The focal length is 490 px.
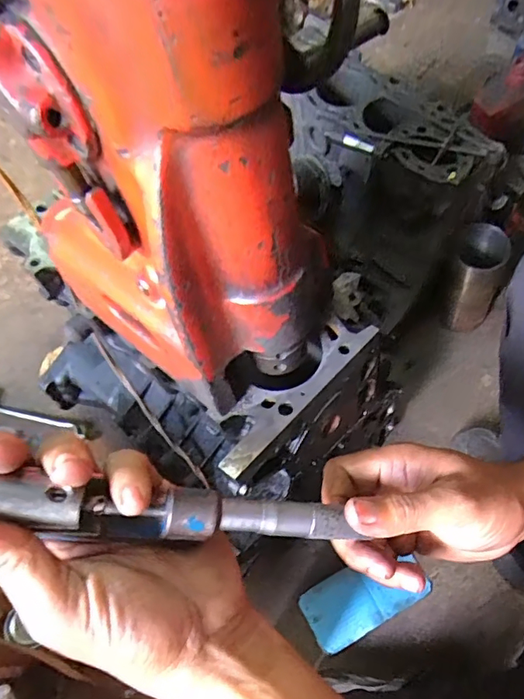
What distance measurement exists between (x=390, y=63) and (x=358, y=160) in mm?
611

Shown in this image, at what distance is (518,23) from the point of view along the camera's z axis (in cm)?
126.5

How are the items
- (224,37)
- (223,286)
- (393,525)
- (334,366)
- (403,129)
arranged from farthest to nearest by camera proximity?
(403,129) → (334,366) → (223,286) → (224,37) → (393,525)

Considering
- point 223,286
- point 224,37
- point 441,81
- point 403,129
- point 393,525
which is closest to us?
point 393,525

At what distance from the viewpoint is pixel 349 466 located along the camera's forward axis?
262 mm

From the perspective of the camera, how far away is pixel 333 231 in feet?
3.053

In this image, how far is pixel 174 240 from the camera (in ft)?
1.226

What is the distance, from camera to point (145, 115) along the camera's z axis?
0.323 metres

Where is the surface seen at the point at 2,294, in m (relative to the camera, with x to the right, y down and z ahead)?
(-0.478, -0.069, 1.139)

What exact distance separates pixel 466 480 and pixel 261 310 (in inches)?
9.41

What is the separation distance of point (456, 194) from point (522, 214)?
0.864 ft

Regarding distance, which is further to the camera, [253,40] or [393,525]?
[253,40]

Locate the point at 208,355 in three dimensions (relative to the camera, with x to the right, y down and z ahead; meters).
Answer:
(-0.037, 0.016, 0.449)

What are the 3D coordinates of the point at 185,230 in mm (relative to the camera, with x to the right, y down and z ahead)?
(-42, -68, 376)

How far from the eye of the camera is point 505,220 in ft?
3.093

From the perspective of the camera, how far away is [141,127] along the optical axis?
1.084 ft

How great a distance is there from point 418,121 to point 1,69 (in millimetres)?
637

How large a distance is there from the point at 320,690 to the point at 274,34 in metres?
0.343

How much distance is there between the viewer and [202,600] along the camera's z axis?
0.213 m

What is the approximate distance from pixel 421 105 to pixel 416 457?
71.9 centimetres

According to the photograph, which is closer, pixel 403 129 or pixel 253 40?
pixel 253 40

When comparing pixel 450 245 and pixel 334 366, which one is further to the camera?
pixel 450 245

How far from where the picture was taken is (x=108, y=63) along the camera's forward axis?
1.010 ft
